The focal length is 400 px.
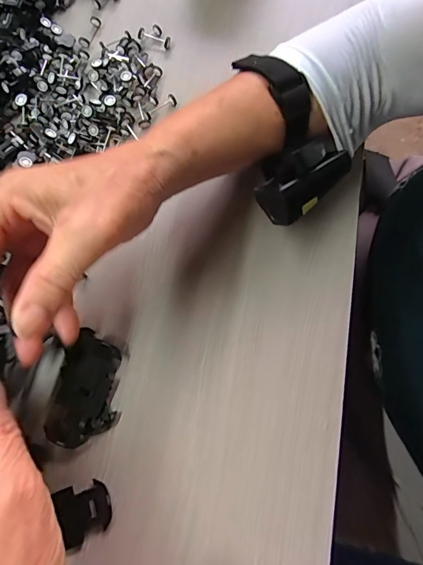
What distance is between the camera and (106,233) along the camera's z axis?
19.3cm

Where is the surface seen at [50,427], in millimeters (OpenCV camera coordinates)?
(-104, 87, 276)

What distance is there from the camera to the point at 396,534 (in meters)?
0.432

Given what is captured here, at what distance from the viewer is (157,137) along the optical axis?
217 mm

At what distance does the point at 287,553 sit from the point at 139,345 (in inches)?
5.71

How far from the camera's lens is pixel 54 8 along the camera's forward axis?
1.080 feet

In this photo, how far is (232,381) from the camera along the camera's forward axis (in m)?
0.299

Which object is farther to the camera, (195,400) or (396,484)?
(396,484)

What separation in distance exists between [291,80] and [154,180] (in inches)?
4.50

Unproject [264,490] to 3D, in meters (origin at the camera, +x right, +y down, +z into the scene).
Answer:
(0.031, 0.121, 0.282)

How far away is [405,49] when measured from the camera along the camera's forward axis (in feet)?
0.773

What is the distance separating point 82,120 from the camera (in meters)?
0.297

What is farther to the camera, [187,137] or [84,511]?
[84,511]

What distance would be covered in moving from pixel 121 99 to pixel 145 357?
21.0 centimetres

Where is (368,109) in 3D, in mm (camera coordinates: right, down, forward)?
(114, -126, 275)

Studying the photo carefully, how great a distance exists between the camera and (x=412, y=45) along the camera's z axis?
0.233 m

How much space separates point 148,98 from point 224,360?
0.223m

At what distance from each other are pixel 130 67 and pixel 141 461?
0.969ft

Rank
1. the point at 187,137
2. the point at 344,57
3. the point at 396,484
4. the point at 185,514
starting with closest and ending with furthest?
the point at 187,137 < the point at 344,57 < the point at 185,514 < the point at 396,484

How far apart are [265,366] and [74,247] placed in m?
0.169

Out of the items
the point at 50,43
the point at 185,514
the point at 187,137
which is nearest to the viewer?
the point at 187,137

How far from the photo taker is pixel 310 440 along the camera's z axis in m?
0.291

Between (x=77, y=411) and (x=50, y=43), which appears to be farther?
(x=50, y=43)
